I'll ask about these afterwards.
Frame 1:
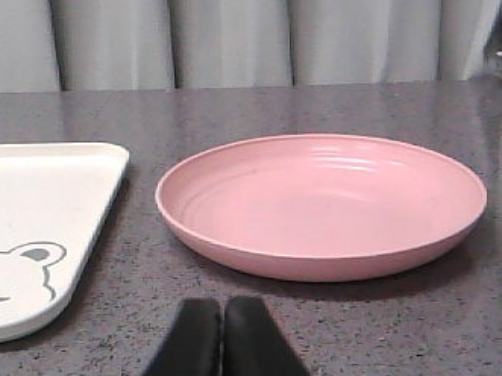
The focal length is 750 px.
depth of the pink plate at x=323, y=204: 19 in
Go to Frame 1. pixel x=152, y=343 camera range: 14 in
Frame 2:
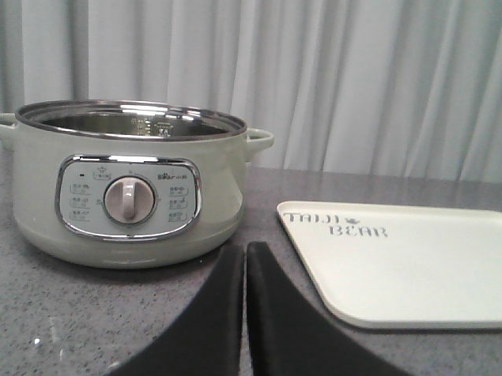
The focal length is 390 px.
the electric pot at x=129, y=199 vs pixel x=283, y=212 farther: pixel x=283, y=212
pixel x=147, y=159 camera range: 13 in
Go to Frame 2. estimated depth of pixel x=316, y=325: 3 in
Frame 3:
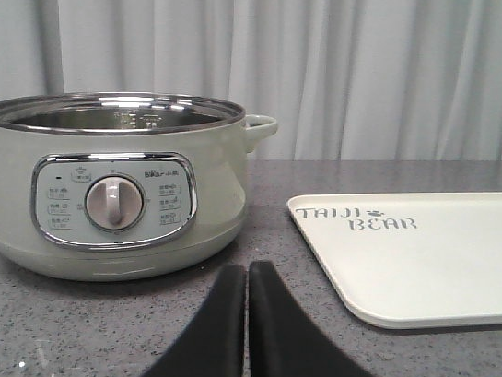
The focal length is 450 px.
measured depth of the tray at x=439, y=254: 18 in
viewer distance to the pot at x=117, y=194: 13 in
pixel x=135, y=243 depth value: 14 in
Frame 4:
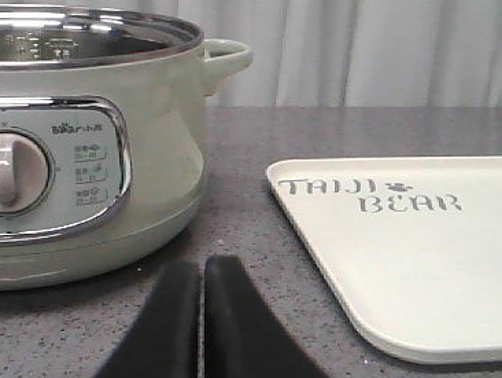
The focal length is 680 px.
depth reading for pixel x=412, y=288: 16 in
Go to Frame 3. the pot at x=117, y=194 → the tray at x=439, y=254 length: 12 in
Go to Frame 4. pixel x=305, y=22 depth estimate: 30 in
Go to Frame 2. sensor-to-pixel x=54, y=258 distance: 15 in
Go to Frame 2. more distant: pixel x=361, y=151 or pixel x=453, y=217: pixel x=361, y=151
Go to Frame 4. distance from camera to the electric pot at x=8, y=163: 12 in
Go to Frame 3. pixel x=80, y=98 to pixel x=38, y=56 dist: 11 in
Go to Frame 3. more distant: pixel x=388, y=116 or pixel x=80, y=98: pixel x=388, y=116
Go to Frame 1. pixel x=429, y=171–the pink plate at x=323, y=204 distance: 3 in
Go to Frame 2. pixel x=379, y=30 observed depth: 29 in
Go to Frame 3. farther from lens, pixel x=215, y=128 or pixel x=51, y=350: pixel x=215, y=128
